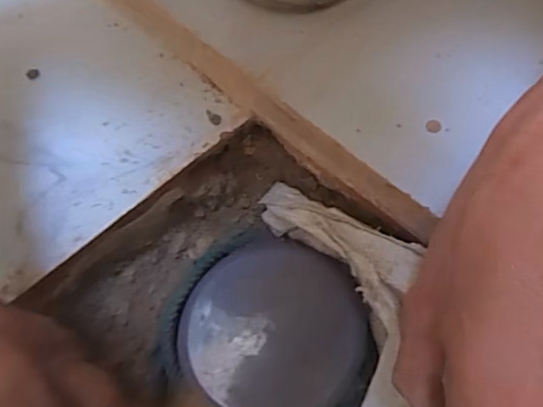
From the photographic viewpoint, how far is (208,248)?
0.392m

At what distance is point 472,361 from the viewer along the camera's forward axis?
181 mm

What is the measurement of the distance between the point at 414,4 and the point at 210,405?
29.5cm

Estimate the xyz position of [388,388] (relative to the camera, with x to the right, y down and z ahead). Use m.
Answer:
(0.067, 0.106, 0.304)

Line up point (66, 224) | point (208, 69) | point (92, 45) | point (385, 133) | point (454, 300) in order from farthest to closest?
point (92, 45) → point (208, 69) → point (66, 224) → point (385, 133) → point (454, 300)

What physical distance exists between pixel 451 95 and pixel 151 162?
0.193m

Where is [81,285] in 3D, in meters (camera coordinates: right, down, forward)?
(-0.113, 0.049, 0.353)

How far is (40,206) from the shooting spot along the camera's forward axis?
0.349 metres

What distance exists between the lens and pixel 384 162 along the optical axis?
29.5 cm

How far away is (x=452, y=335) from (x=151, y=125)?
252 mm

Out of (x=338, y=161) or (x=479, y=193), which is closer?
(x=479, y=193)

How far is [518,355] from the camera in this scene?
175mm

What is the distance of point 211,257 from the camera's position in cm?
38.6

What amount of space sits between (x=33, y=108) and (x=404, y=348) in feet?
1.002

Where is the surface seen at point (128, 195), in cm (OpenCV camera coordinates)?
(-8.5, -0.6, 34.6)

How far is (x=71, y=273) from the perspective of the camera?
1.113 feet

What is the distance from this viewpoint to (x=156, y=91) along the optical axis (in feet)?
1.267

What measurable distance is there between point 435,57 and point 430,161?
0.270 ft

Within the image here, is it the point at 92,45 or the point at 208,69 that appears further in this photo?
the point at 92,45

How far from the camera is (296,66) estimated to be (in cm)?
34.0

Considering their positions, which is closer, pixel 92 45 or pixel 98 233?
pixel 98 233

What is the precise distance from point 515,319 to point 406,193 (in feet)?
0.378

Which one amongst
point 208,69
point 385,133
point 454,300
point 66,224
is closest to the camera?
point 454,300
